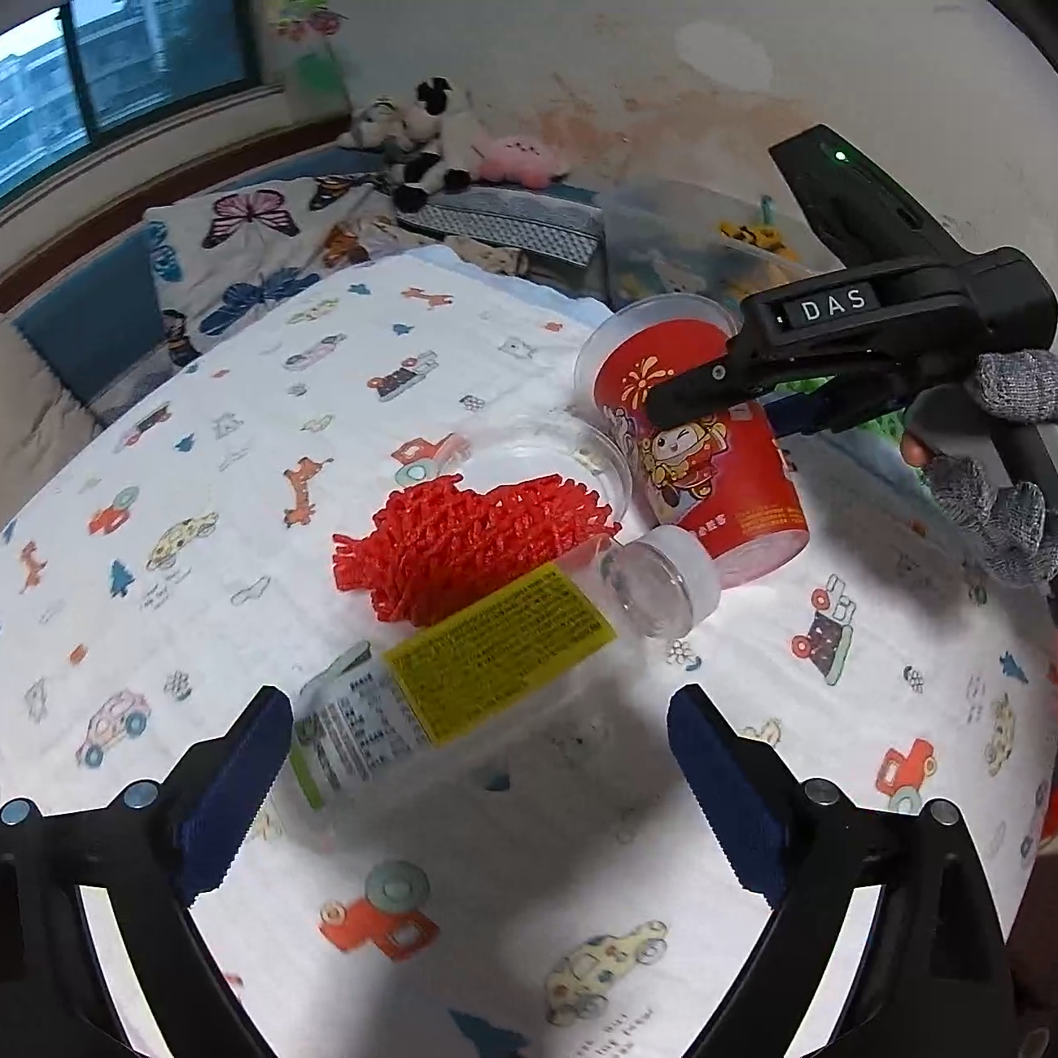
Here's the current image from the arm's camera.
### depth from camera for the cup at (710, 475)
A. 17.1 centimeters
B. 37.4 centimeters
A

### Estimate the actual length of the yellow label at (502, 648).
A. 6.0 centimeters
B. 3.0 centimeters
A

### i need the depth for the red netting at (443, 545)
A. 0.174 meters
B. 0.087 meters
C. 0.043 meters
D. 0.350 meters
A

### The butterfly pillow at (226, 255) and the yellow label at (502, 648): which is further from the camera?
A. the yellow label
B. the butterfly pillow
B

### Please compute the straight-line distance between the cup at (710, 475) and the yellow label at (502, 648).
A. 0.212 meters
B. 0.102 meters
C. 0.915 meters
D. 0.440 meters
B

